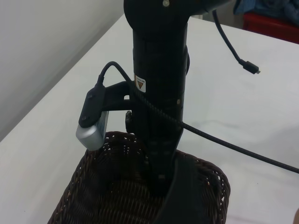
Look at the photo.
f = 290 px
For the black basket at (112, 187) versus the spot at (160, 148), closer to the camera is the spot at (160, 148).
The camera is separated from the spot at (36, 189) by 54.0 centimeters.
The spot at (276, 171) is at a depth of 53.7 centimeters.
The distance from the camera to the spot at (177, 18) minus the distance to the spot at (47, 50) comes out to -50.0 centimeters.
